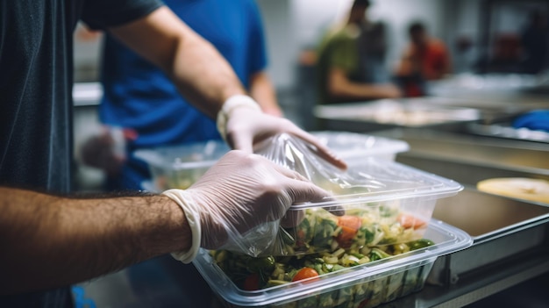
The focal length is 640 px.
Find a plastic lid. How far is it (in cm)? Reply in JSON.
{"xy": [356, 175], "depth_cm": 72.2}
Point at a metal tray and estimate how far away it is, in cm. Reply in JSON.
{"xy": [393, 115], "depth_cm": 143.8}
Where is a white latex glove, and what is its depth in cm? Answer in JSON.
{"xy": [240, 201], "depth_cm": 58.7}
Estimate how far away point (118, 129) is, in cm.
115.3
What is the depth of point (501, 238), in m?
0.68
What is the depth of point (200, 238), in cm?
57.5
